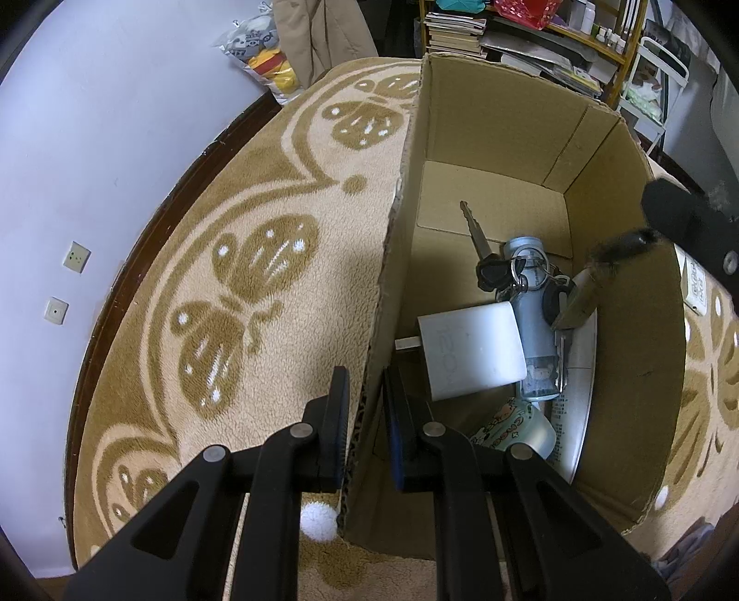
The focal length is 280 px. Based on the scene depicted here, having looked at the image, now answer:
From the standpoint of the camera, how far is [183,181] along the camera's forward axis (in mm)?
830

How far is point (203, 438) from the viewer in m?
0.193

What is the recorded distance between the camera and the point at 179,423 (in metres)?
0.201

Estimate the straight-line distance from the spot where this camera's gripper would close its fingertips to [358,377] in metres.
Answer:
0.062

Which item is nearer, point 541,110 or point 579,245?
point 541,110

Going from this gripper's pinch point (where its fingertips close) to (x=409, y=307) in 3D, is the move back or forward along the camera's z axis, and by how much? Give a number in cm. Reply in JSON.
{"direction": "forward", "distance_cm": 5.8}

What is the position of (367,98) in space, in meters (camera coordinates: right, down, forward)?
(0.003, -0.256, 0.293)

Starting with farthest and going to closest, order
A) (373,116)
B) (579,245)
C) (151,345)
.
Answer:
(373,116) > (151,345) > (579,245)

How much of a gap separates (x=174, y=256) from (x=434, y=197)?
26.9cm

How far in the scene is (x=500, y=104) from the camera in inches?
5.48

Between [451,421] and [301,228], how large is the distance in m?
0.192

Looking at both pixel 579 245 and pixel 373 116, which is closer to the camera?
pixel 579 245

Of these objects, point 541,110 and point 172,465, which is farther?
point 172,465

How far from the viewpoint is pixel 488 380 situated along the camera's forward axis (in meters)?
0.143

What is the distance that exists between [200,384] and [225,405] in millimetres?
34

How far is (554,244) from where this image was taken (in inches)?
7.39

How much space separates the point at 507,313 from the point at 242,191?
0.275 metres

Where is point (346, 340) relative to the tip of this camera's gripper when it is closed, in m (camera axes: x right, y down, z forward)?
(-0.013, -0.008, 0.069)

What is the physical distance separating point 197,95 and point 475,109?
1.018m

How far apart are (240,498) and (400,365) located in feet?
0.427

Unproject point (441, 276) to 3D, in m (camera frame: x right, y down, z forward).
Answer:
(0.052, -0.018, 0.192)

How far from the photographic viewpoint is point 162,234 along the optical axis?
847mm

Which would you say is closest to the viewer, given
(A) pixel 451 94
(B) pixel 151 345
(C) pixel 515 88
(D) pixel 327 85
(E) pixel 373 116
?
(C) pixel 515 88

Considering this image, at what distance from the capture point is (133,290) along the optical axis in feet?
2.659

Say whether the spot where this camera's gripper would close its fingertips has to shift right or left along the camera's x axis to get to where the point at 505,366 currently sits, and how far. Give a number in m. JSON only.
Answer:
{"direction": "right", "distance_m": 0.079}

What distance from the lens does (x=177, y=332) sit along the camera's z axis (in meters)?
0.228

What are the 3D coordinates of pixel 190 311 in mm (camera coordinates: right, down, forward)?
(-165, 9, 232)
